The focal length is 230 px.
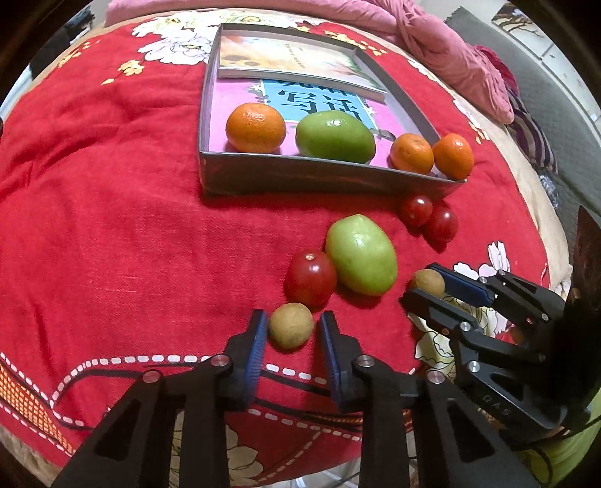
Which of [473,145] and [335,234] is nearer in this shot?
[335,234]

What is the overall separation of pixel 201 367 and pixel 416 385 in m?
0.079

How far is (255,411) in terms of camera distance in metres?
0.102

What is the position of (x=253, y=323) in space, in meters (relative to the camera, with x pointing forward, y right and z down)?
(0.104, -0.020, 0.031)

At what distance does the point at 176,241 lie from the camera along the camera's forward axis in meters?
0.113

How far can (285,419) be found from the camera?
105 mm

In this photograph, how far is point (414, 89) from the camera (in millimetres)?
282

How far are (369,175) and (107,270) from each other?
16.8 centimetres

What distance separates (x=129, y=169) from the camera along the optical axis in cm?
11.9

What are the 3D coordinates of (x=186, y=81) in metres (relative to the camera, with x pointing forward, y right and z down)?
(0.158, -0.106, -0.170)

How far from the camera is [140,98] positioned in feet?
0.449

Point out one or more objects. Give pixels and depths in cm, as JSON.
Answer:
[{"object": "grey box", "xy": [323, 173], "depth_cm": 13.2}, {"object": "small brown fruit", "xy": [291, 326], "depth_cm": 11.1}, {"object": "green fruit", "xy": [335, 135], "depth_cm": 12.4}]

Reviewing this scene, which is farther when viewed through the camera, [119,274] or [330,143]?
[330,143]

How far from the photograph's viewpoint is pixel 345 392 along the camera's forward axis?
6.7 cm

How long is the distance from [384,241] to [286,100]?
0.514ft

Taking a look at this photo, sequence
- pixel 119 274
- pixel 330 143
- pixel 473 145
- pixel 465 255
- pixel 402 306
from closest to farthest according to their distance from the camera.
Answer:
pixel 119 274, pixel 330 143, pixel 402 306, pixel 465 255, pixel 473 145

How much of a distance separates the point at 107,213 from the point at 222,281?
0.274ft

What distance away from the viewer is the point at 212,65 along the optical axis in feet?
0.513
